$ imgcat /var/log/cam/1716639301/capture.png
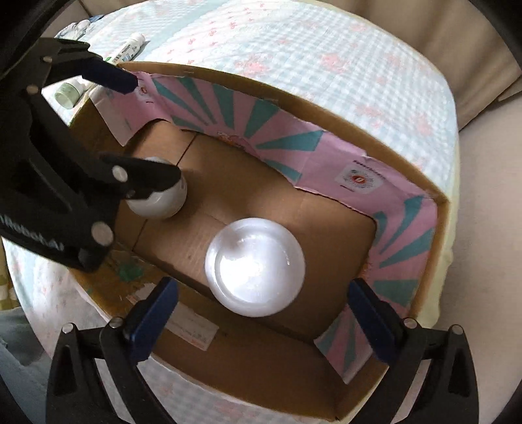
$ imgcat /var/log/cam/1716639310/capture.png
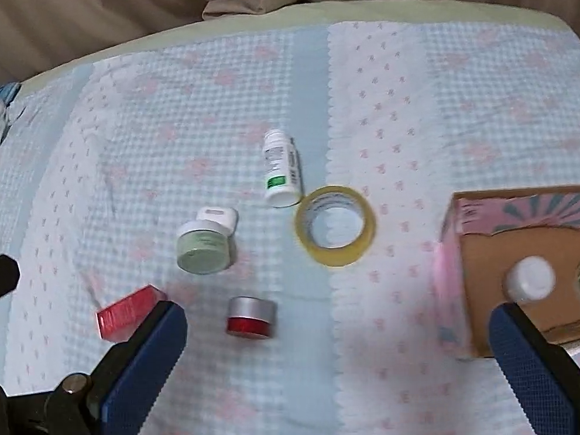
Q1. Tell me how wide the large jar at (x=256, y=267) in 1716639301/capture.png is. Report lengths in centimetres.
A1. 6.7

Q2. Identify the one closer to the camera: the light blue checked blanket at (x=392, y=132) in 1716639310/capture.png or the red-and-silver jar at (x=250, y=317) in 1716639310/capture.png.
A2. red-and-silver jar

